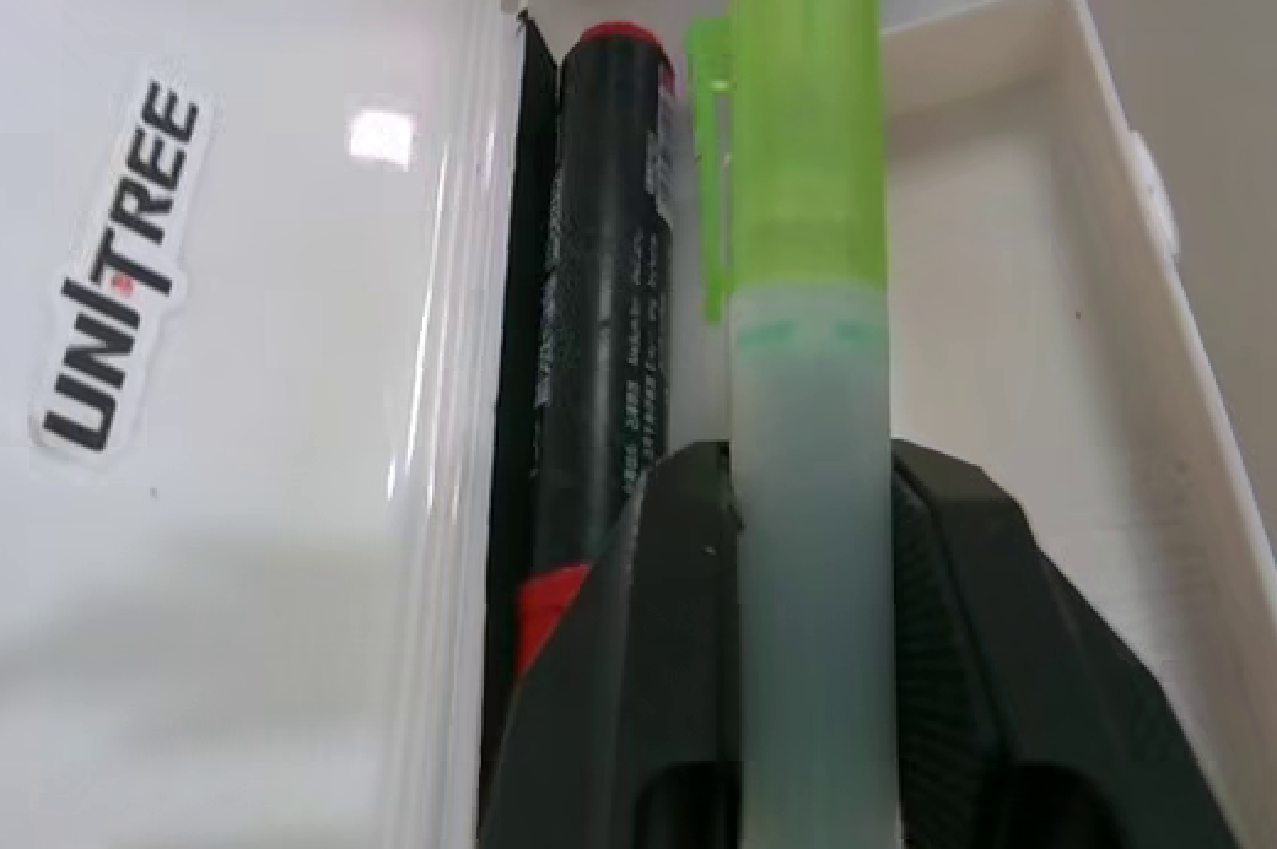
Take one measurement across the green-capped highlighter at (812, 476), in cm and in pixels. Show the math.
Physical size ≈ 1.4 cm
Edges: (733, 481), (890, 473)
Size in pixels = √((890 − 733)² + (481 − 473)²) = 157 px
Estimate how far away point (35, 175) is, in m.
0.114
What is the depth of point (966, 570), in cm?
7.2
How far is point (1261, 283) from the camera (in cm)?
12.1
